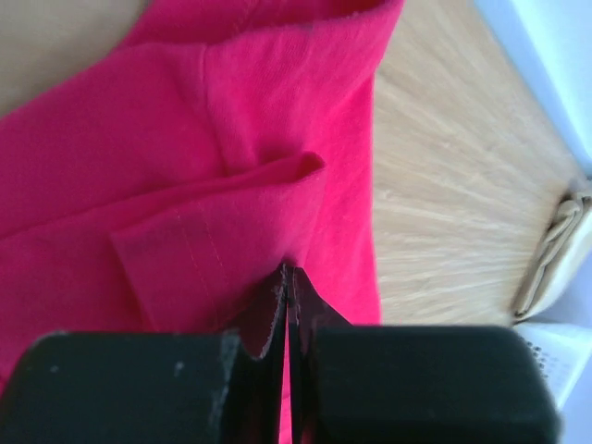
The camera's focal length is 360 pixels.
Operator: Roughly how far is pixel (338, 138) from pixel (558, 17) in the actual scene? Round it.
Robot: They're about 22 centimetres apart.
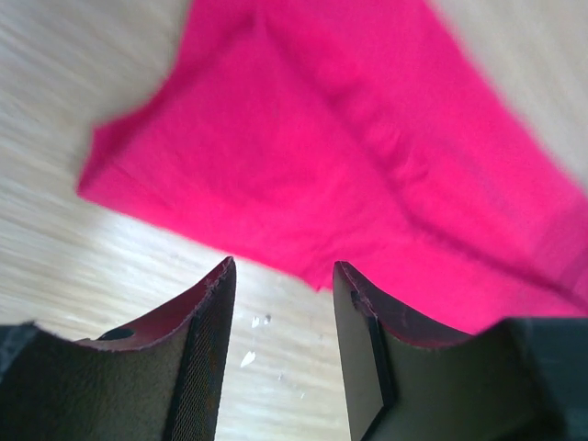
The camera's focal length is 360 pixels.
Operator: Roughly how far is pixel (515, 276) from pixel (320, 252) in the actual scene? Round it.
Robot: They're about 26 centimetres apart.
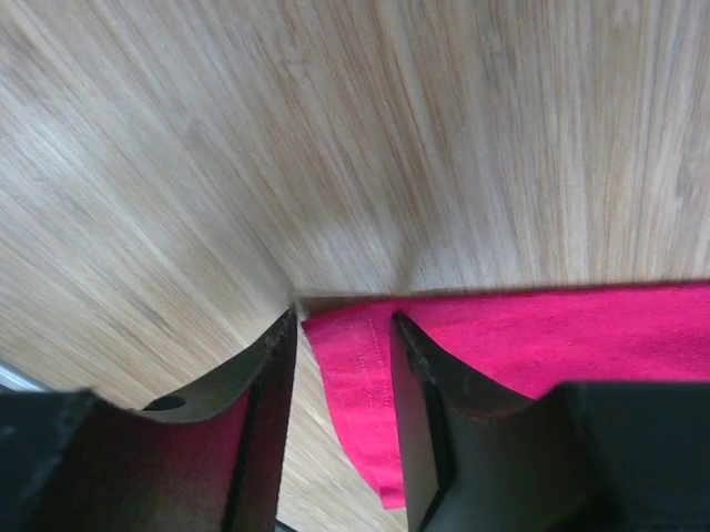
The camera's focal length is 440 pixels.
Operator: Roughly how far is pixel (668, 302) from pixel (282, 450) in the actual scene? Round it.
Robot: They're about 13 centimetres apart.
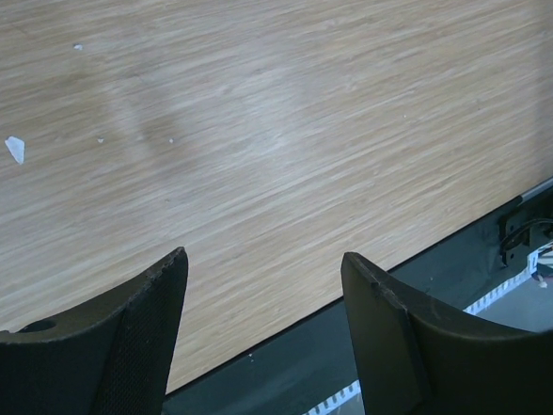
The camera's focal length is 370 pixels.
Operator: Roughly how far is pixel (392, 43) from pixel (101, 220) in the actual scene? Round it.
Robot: They're about 27 centimetres apart.
